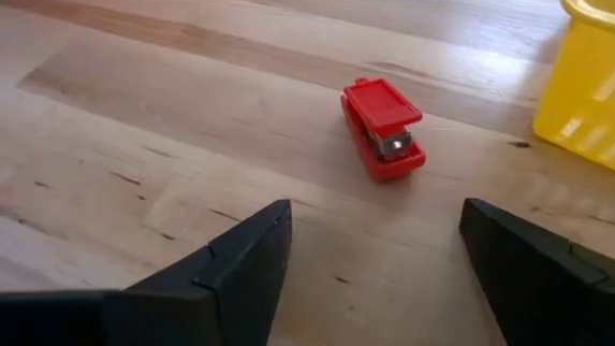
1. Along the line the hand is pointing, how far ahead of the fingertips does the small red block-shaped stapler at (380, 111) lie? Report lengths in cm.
Roughly 1.2 centimetres.
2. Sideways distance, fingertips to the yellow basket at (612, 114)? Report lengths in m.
Right: 0.065 metres.
